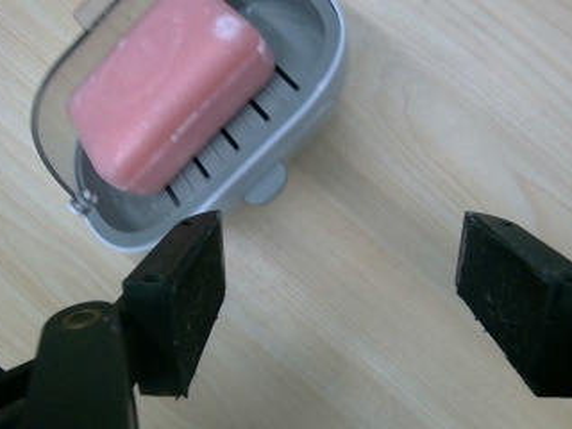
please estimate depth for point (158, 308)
6.9 cm.

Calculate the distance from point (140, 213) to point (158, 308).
11.8 cm.

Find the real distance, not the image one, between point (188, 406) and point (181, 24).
19.0 cm.

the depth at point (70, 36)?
20.5 cm.

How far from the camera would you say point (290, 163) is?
19.8 cm.

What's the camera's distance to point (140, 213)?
17.7 cm.

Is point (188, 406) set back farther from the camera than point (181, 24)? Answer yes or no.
Yes.

